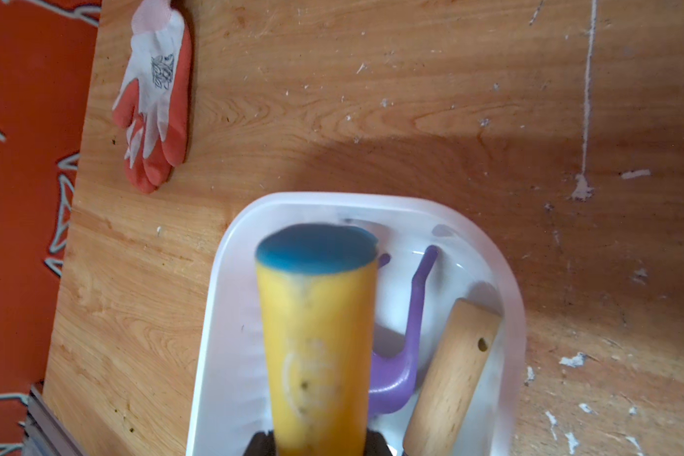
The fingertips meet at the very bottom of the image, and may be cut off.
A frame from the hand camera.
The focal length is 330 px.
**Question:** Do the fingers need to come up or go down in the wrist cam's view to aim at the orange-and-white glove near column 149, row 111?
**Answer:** Move up in the image.

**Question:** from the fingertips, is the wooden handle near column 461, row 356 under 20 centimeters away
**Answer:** Yes

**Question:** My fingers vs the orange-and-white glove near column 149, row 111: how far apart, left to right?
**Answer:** Around 17.7 centimeters left.

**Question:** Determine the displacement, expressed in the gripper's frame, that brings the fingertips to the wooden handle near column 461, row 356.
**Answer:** The gripper should go 6.6 centimeters right, 2.4 centimeters down and 6.6 centimeters forward.

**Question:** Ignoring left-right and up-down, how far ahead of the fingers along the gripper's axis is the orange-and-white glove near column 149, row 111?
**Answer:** I'd say 29.2 centimeters.

